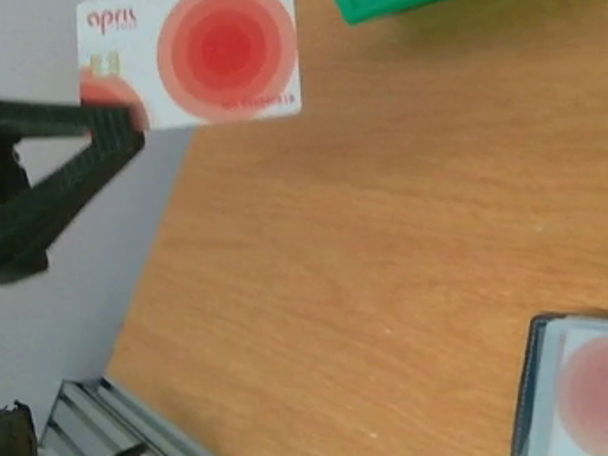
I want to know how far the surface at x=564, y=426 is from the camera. 30.3cm
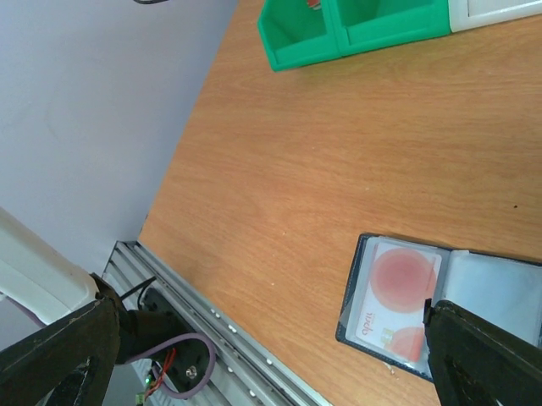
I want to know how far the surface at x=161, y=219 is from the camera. 62.4cm
